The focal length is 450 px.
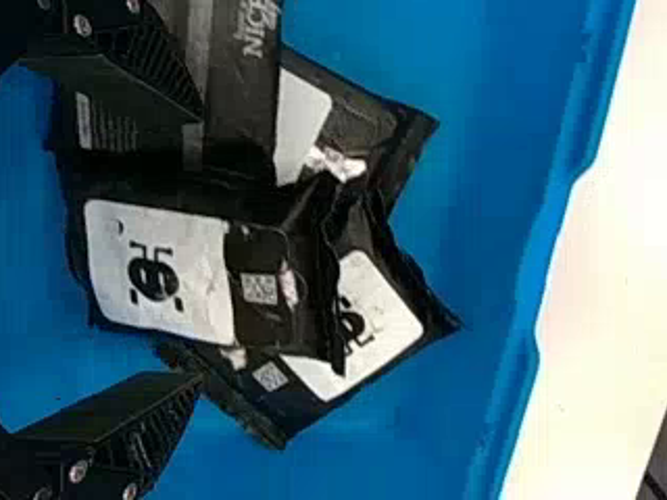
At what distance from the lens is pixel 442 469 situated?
0.24m

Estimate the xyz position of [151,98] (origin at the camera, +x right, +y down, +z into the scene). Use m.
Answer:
(-0.059, -0.049, 0.152)

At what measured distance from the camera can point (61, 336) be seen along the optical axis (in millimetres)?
237

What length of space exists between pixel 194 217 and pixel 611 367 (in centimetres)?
29.6

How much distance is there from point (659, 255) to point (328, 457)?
0.25 meters

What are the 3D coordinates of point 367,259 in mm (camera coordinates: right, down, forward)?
(16, 4, 207)

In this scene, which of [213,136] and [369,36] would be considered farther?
[369,36]

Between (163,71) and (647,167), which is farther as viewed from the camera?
(647,167)

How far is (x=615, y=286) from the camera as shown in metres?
0.29

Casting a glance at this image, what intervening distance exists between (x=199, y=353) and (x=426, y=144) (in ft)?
0.52

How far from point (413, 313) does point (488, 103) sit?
0.12 m

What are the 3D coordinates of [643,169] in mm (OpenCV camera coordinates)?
(196, -51, 268)

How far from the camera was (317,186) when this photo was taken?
0.17 meters

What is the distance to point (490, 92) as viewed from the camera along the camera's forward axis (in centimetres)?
22.6

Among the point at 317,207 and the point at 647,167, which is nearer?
the point at 317,207

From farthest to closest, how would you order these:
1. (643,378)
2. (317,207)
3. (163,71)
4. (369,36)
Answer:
(643,378) > (369,36) > (317,207) > (163,71)

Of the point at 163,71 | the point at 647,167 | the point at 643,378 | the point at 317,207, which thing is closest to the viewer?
the point at 163,71

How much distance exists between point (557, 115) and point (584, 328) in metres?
0.17

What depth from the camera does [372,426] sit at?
276 millimetres

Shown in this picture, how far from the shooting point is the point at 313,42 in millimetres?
218

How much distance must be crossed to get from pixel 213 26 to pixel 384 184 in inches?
4.07

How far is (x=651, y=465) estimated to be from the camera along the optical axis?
138.2cm

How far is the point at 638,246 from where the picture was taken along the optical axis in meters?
0.28
